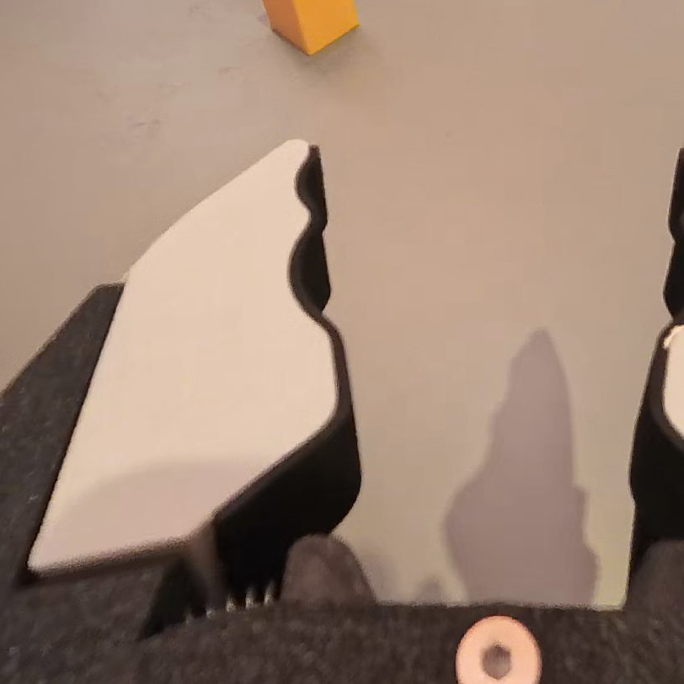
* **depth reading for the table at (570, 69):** 28.6cm.
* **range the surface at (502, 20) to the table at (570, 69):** 4.7cm.
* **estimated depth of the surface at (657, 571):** 5.9cm.
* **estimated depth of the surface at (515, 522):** 22.3cm.
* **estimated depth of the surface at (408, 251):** 26.7cm.
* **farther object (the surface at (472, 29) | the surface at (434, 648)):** The surface at (472, 29).
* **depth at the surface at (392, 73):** 30.5cm.
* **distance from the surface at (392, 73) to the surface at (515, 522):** 20.2cm.
